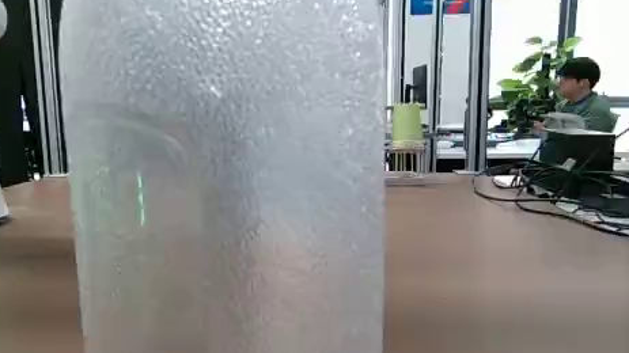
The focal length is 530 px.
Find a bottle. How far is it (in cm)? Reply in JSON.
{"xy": [222, 69], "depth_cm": 11.1}
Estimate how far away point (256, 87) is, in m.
0.112
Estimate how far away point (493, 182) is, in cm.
117.9
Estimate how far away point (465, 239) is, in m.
0.700
